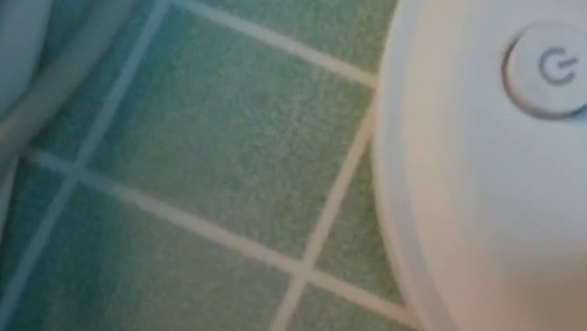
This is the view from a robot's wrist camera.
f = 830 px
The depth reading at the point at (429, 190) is thirteen centimetres.
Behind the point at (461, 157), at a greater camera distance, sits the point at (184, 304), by three centimetres.
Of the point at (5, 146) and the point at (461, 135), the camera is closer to the point at (461, 135).
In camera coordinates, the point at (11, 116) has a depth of fifteen centimetres.
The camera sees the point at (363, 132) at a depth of sixteen centimetres.
